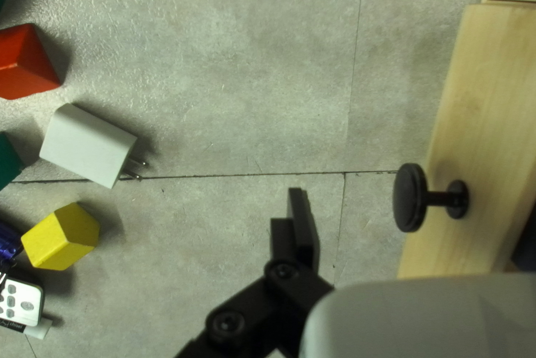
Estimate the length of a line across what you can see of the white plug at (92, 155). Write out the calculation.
Physical span ~ 4.2 cm
Edge pixels: (83, 176), (108, 122)
Span in pixels = sqrt((108 - 83)**2 + (176 - 122)**2) = 60 px
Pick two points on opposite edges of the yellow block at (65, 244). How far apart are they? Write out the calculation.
Physical span ~ 4.1 cm
Edge pixels: (46, 217), (77, 260)
Span in pixels = sqrt((77 - 46)**2 + (260 - 217)**2) = 53 px
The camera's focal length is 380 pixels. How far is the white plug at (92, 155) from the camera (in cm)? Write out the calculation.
Depth = focal length * physical span / span in pixels = 380 * 4.2 / 60 = 26.6 cm
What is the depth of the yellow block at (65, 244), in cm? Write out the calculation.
Depth = focal length * physical span / span in pixels = 380 * 4.1 / 53 = 29.4 cm
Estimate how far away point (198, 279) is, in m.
0.344
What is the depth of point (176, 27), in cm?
24.2
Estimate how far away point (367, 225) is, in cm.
31.7
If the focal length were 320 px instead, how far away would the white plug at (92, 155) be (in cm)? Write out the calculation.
Depth = focal length * physical span / span in pixels = 320 * 4.2 / 60 = 22.4 cm
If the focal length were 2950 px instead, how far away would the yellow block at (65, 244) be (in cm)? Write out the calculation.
Depth = focal length * physical span / span in pixels = 2950 * 4.1 / 53 = 228.2 cm
